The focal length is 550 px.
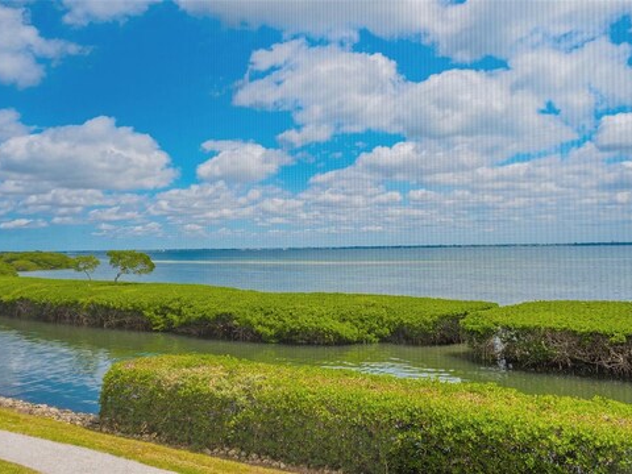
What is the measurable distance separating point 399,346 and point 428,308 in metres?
2.55

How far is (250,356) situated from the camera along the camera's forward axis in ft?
73.9

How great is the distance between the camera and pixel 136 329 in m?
30.3

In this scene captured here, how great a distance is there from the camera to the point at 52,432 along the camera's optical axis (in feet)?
36.2

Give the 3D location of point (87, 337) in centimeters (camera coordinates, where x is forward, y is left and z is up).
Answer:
(2780, 1187, -525)

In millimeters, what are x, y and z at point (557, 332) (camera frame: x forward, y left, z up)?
(19381, -8284, -3291)

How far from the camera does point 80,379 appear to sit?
18.4 m

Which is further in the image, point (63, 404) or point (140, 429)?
point (63, 404)

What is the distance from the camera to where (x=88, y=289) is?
3580 centimetres

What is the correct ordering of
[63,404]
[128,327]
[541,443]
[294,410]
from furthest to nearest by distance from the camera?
1. [128,327]
2. [63,404]
3. [294,410]
4. [541,443]

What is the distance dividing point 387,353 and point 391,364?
2125 millimetres

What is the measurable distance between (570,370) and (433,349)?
5799 millimetres

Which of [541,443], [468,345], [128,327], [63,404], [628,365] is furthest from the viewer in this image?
[128,327]

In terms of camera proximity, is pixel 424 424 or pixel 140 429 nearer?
pixel 424 424

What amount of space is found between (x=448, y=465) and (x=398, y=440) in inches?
34.8

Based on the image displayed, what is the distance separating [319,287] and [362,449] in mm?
48164

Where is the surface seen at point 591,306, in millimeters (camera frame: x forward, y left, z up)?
(24001, -11671, -2943)

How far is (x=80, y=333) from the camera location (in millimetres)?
29134

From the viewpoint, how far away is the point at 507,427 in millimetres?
9022

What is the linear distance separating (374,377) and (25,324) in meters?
28.1

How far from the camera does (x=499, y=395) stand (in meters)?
10.7

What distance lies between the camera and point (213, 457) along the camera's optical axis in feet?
35.2

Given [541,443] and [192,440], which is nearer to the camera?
[541,443]
